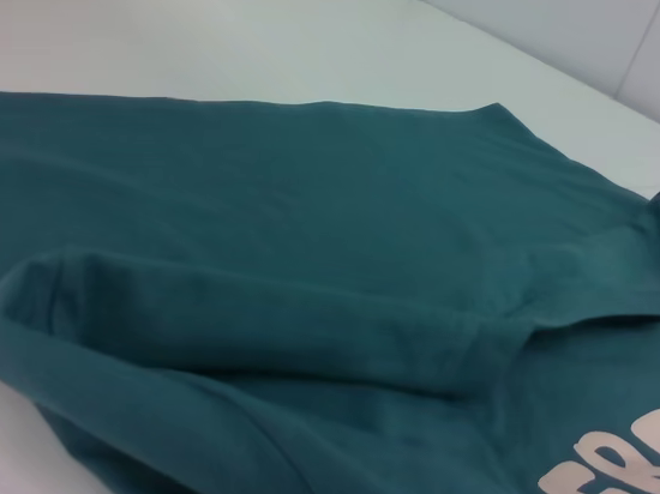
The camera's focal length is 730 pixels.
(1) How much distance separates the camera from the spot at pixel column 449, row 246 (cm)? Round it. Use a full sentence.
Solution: The depth of the spot at pixel column 449, row 246 is 46 cm.
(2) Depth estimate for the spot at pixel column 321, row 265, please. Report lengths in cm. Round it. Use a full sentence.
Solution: The distance between the camera and the spot at pixel column 321, row 265 comes out to 40 cm.
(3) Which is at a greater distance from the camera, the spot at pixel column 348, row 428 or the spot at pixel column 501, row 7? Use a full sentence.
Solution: For the spot at pixel column 348, row 428 versus the spot at pixel column 501, row 7, the deeper object is the spot at pixel column 501, row 7.
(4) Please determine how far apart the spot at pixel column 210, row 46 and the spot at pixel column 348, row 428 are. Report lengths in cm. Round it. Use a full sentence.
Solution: The distance of the spot at pixel column 210, row 46 from the spot at pixel column 348, row 428 is about 48 cm.
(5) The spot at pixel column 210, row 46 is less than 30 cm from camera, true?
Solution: Nope
